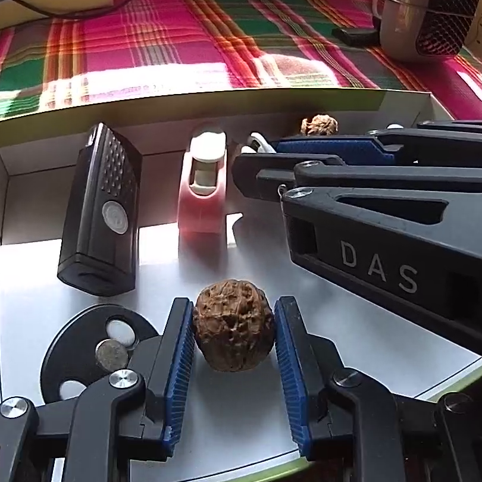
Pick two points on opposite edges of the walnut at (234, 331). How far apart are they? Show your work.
Real size ≈ 2.9 cm
Opposite edges: (224, 280), (242, 370)
Size in pixels = √((242 - 224)² + (370 - 280)²) = 92 px
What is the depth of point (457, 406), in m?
0.062
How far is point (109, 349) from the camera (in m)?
0.098
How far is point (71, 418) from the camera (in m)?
0.068
